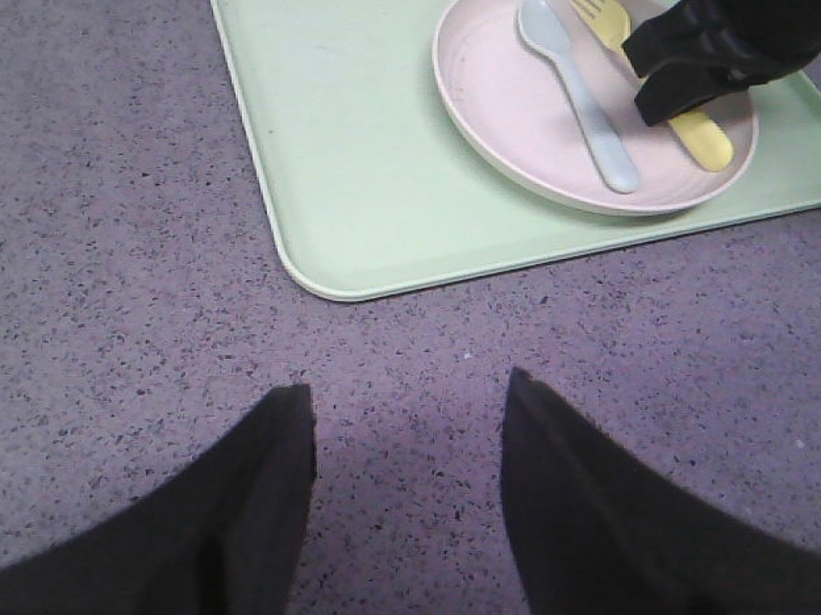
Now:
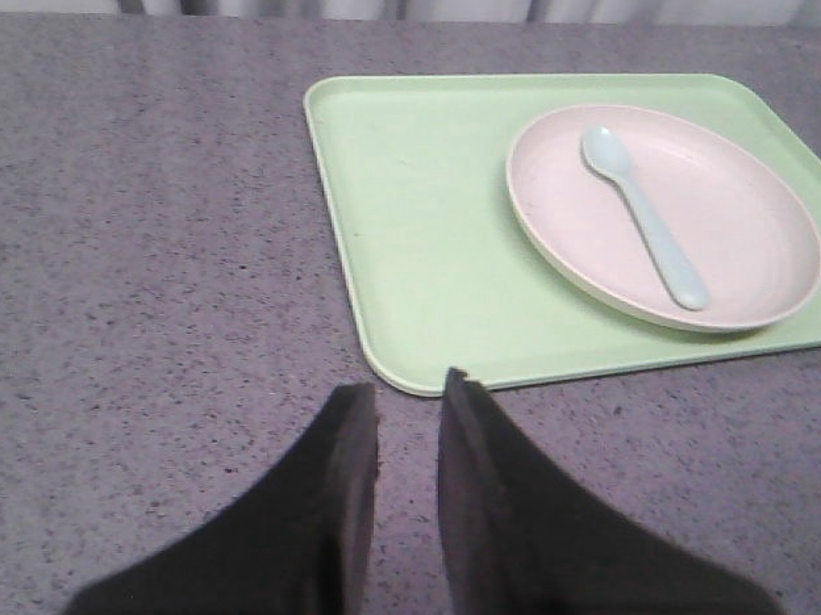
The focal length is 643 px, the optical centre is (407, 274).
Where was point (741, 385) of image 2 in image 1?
[669, 267]
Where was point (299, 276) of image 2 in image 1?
[209, 181]
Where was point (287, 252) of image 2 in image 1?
[194, 155]
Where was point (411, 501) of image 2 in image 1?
[334, 406]
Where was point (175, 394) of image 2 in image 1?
[77, 318]
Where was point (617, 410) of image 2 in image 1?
[543, 300]
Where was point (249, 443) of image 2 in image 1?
[161, 363]
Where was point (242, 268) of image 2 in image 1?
[145, 176]
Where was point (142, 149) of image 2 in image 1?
[22, 45]
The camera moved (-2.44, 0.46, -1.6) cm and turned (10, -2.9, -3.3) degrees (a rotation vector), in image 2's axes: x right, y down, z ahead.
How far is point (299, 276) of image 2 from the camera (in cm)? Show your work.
Match in image 1: (209, 181)
Lens distortion: small
With the camera's turn undone = (209, 181) rotated by (-10, 2.9, 3.3) degrees = (248, 284)
Parallax in x = 248 - 299 = -51 px
Pixels from centre = 248 - 407 = -159 px
Depth = (focal length * move right - pixels from centre * move ahead) / parallax = (643 * (-2.44) - (-159) * (-1.6)) / (-51) = (-1568.92 - 254.4) / (-51) = -1823.32 / (-51) = 35.8 cm
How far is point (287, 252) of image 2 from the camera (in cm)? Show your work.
Match in image 1: (194, 155)
Lens distortion: small
With the camera's turn undone = (194, 155) rotated by (-10, 2.9, 3.3) degrees = (237, 259)
Parallax in x = 237 - 287 = -50 px
Pixels from centre = 237 - 407 = -170 px
Depth = (focal length * move right - pixels from centre * move ahead) / parallax = (643 * (-2.44) - (-170) * (-1.6)) / (-50) = (-1568.92 - 272) / (-50) = -1840.92 / (-50) = 36.8 cm
